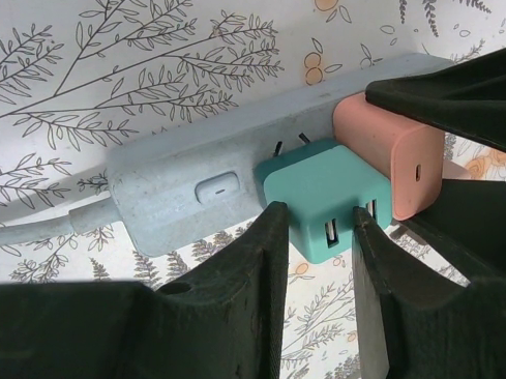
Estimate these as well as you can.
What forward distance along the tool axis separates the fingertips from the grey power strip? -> 1.3 centimeters.
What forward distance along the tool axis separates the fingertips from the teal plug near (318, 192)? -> 0.6 centimeters.
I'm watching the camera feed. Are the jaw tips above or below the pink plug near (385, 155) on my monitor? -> Below.
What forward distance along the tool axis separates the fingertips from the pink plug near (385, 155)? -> 1.9 centimeters.
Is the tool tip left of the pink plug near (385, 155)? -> Yes.
